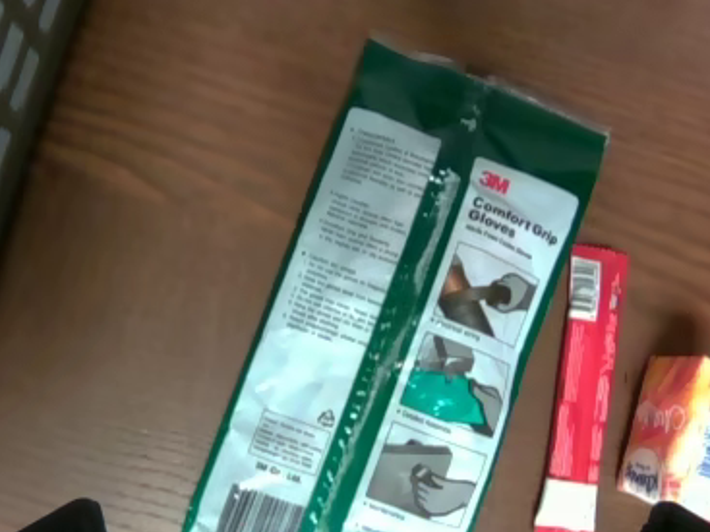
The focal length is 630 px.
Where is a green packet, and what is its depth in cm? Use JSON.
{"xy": [345, 484], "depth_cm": 30.5}
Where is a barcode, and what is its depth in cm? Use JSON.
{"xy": [258, 525], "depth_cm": 29.9}
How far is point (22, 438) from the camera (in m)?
0.305
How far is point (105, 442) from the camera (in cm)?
30.9
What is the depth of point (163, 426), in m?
0.312
